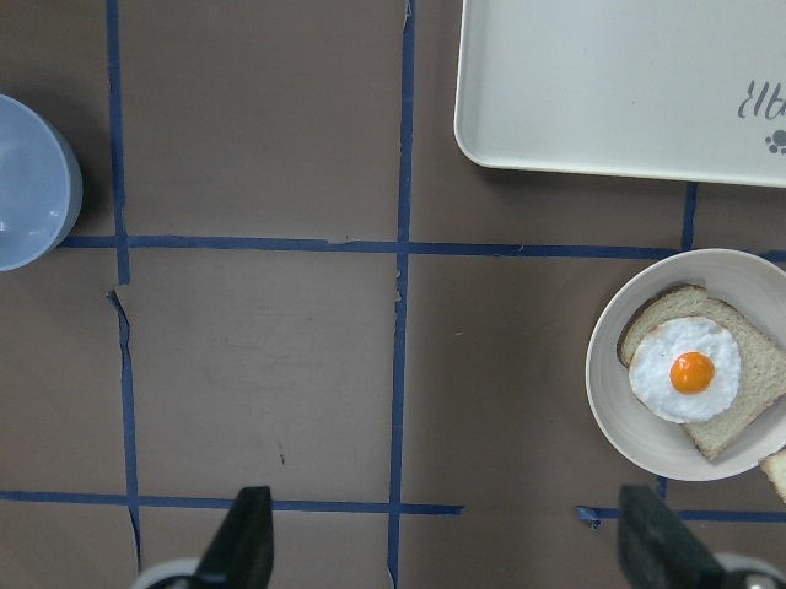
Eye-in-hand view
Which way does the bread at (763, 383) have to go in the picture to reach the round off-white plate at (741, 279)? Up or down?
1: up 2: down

1: up

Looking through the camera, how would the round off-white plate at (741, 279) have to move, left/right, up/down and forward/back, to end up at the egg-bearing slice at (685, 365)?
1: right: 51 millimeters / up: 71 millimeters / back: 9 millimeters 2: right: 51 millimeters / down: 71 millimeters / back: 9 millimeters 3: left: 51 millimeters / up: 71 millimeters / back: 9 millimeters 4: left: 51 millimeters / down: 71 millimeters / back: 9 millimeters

4: left: 51 millimeters / down: 71 millimeters / back: 9 millimeters

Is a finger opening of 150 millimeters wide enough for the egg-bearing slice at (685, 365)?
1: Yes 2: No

1: Yes

